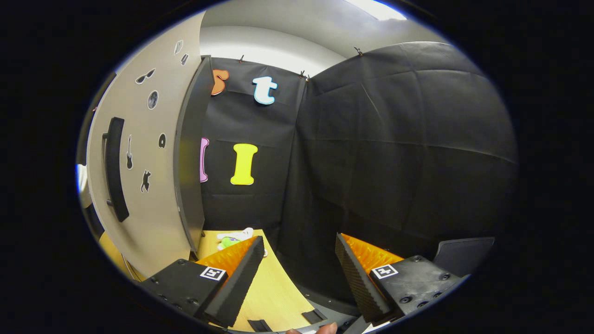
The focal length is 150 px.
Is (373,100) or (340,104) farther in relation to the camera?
(340,104)

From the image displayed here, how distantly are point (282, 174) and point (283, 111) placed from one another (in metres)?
0.58

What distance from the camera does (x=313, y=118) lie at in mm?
992

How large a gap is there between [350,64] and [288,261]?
1850 millimetres

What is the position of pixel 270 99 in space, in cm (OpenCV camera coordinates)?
(-20.4, -61.5, 100.2)

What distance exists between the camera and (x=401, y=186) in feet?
1.48

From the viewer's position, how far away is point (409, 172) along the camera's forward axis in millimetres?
428

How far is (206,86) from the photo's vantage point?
467 millimetres

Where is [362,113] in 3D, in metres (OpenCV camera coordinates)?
(0.312, -0.311, 0.621)

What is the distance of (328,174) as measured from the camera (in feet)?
2.74

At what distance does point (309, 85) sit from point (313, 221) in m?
1.22

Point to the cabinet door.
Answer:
(148, 218)

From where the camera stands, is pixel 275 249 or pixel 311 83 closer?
pixel 311 83

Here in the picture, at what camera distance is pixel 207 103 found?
0.58 metres

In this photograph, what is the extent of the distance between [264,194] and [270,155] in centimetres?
35.8

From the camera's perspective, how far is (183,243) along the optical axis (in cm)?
35.3

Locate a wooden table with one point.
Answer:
(269, 287)

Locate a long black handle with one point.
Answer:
[113, 167]

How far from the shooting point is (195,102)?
39.7 cm
